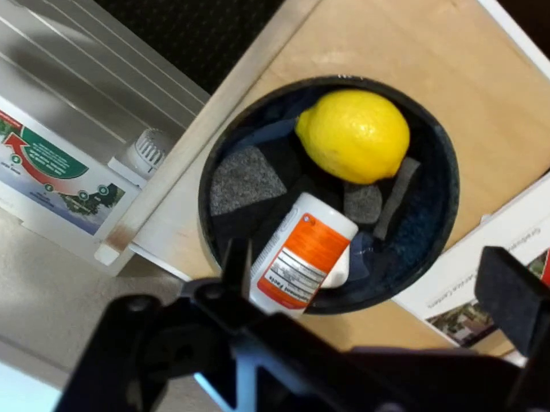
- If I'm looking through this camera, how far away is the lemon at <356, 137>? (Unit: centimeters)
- Its depth is about 26.5 cm.
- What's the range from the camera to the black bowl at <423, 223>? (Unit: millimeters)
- Looks like 332 mm.
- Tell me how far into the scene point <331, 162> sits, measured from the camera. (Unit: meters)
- Its depth is about 0.284 m.
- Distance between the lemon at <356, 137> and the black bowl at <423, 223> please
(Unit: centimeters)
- Roughly 11.1 cm.
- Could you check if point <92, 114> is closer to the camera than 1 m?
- Yes.
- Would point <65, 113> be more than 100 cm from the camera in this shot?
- No.
